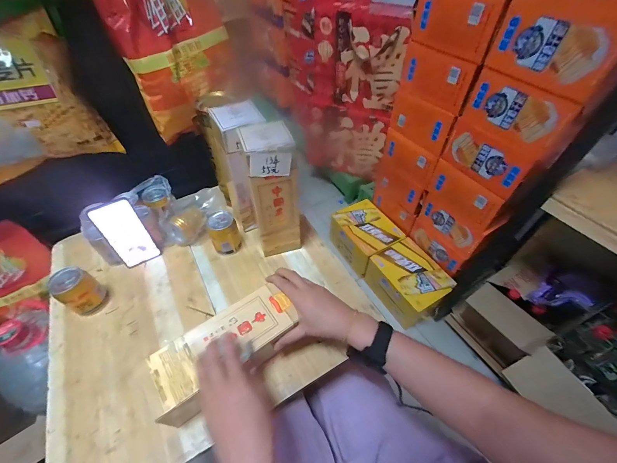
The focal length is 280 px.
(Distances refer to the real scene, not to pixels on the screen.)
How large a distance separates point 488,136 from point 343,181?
858 mm

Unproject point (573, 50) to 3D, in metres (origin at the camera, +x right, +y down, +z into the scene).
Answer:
(0.509, -0.347, 0.539)

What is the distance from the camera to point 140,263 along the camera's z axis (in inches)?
25.87

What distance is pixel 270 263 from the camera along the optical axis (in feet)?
2.139

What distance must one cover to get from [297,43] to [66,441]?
1712 millimetres

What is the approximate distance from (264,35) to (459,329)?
6.122ft

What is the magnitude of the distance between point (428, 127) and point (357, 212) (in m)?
0.496

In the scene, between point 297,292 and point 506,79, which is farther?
point 506,79

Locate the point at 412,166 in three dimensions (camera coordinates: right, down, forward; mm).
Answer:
(377, -237, 1025)

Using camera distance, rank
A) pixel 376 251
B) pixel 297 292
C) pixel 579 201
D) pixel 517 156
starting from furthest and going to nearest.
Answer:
pixel 376 251, pixel 517 156, pixel 579 201, pixel 297 292

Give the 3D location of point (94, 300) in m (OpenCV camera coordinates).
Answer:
(-0.422, 0.136, 0.555)

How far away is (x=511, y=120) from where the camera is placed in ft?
2.245

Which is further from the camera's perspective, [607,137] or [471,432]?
[607,137]

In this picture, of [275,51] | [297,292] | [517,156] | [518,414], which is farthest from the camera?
[275,51]

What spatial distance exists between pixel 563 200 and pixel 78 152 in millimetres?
1055

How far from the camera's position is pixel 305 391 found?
1.936 feet

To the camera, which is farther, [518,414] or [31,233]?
[31,233]

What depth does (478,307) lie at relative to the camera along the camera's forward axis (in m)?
0.806

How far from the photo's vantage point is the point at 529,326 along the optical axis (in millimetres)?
769

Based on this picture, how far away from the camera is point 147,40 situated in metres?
0.542

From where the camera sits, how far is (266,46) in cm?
173.1

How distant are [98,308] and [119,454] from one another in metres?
0.274

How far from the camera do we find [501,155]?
0.730 meters
